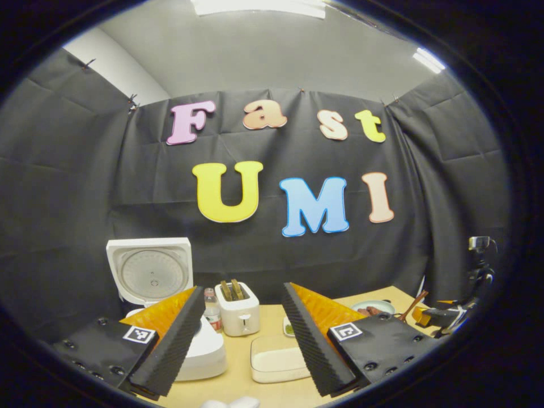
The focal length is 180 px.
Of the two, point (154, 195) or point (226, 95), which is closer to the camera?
point (154, 195)

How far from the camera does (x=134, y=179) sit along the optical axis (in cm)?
81.2

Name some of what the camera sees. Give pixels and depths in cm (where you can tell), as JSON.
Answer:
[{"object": "toaster", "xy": [237, 309], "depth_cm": 49.5}, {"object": "rice cooker", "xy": [204, 358]}]

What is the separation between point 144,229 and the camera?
79.7cm

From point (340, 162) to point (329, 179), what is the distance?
143mm

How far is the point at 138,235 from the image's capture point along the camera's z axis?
78.5 cm

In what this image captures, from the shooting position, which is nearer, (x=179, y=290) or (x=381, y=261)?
(x=179, y=290)

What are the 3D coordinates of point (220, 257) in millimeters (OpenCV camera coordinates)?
(-255, 309, 849)

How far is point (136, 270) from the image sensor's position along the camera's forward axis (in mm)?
395

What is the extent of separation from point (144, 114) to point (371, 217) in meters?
1.62

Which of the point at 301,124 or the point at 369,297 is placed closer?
the point at 369,297

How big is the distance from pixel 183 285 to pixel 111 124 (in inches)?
45.51

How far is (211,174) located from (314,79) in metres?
2.21

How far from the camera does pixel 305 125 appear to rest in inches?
37.23

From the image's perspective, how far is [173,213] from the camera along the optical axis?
834 mm

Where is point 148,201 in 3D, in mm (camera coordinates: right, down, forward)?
(-663, -19, 816)

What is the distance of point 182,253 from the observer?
47.1cm

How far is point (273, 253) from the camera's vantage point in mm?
879
